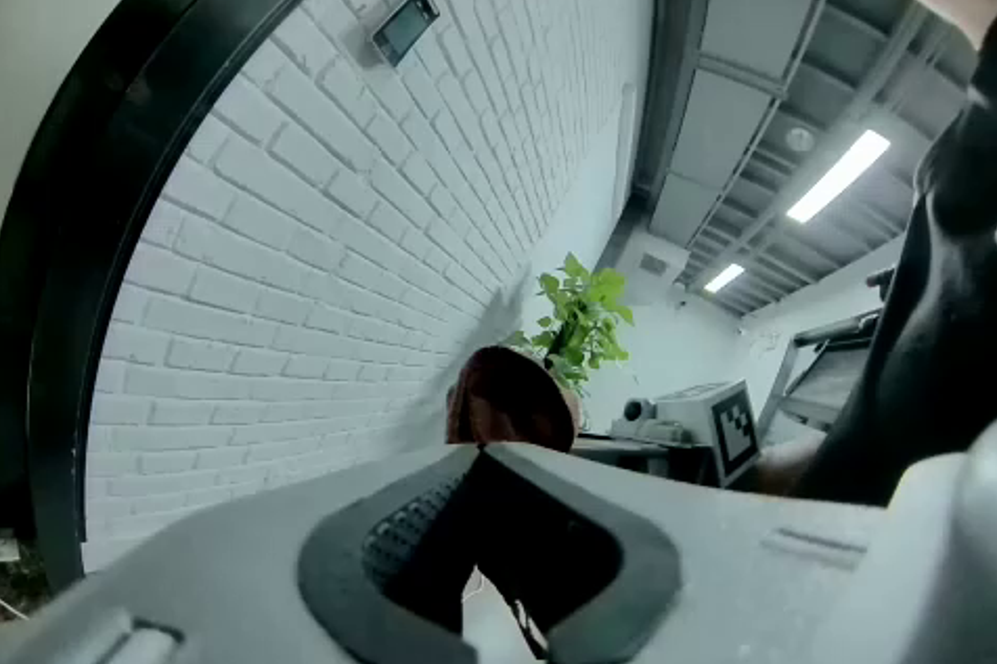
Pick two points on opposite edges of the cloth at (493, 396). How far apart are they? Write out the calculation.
True size ≈ 6.5 cm
Opposite edges: (449, 394), (566, 400)
Size in pixels = √((566 − 449)² + (400 − 394)²) = 117 px
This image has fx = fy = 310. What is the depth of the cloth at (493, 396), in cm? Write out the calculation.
Depth = focal length × true size / size in pixels = 310 × 6.5 / 117 = 17.2 cm
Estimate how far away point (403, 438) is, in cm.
127.8
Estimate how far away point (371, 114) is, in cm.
50.8
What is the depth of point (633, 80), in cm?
179.7
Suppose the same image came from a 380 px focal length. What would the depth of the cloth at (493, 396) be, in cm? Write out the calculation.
Depth = focal length × true size / size in pixels = 380 × 6.5 / 117 = 21.1 cm
